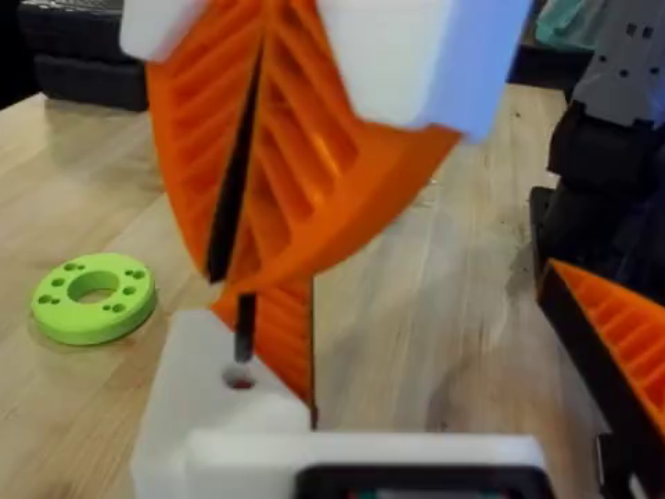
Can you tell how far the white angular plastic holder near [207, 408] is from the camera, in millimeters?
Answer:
103 millimeters
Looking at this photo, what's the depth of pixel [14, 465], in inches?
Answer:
11.2 inches
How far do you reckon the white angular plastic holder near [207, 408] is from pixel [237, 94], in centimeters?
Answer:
8.2 centimeters
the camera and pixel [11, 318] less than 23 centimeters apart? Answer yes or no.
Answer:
No
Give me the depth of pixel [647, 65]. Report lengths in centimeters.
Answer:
36.0 centimeters
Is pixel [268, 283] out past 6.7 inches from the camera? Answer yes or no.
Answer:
No
